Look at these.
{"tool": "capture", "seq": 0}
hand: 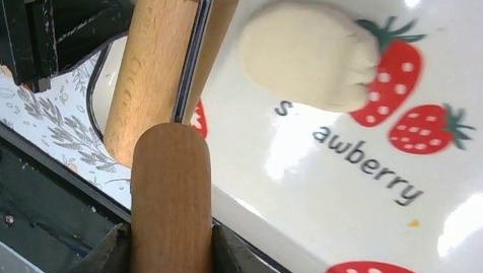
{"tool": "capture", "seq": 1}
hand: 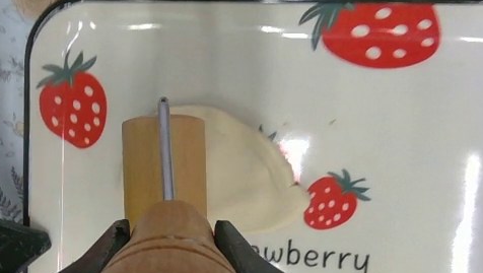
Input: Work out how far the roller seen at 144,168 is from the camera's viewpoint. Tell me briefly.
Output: It's about 8in away.
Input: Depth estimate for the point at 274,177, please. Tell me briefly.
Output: It's roughly 11in from the lens.
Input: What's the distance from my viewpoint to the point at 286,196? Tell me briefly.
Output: That's 11in.
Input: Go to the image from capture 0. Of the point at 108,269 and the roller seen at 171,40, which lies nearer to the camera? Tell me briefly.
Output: I'd say the point at 108,269.
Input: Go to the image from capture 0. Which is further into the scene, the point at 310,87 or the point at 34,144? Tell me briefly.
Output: The farther one is the point at 34,144.
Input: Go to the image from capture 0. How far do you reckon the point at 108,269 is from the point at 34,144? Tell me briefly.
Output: approx 13in
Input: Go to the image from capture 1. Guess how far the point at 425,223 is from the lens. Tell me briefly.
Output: 11in from the camera.
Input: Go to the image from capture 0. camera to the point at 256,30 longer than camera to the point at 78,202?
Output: no
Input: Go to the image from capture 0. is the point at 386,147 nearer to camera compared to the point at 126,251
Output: no
